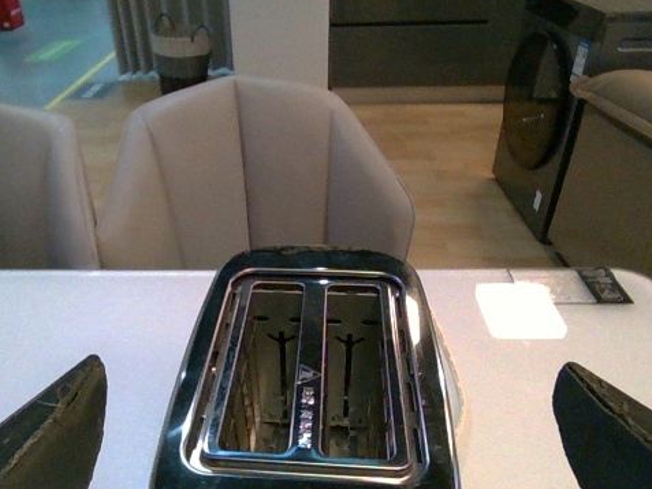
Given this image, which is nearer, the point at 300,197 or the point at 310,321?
the point at 310,321

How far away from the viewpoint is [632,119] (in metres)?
1.564

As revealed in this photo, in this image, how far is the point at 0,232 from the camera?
0.833m

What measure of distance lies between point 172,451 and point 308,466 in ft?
0.223

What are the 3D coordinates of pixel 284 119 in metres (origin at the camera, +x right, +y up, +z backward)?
(-0.068, 0.203, -0.886)

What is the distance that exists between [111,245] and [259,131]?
0.300m

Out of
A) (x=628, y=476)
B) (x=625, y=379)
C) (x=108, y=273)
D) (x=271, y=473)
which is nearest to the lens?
(x=628, y=476)

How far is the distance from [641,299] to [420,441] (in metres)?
0.553

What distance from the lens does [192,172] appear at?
85.9 cm

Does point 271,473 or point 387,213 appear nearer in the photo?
point 271,473

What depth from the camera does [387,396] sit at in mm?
307

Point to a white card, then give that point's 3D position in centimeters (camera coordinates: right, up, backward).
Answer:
(520, 312), at (23.4, -8.2, -67.6)

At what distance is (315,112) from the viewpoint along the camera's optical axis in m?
0.886

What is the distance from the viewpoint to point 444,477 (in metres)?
0.257

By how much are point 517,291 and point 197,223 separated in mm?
491

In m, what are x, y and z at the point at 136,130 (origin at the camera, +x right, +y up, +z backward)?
(-0.292, 0.176, -0.819)

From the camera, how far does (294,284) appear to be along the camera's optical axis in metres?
0.386

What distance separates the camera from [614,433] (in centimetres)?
8.7
